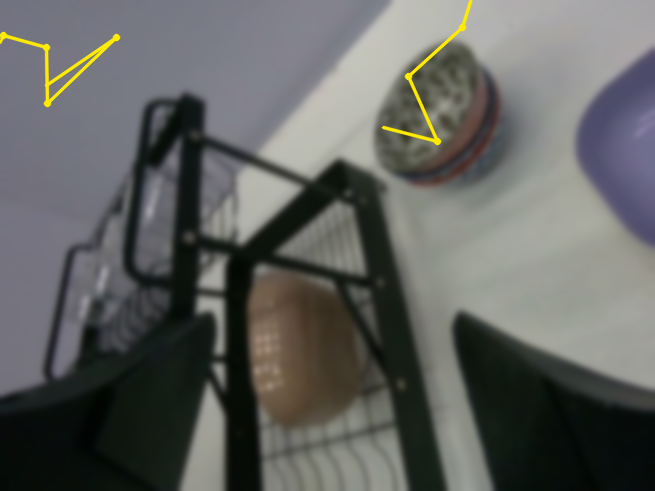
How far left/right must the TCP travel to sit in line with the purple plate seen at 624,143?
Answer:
20.2 centimeters to the right.
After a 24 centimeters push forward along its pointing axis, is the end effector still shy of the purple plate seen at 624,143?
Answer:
No
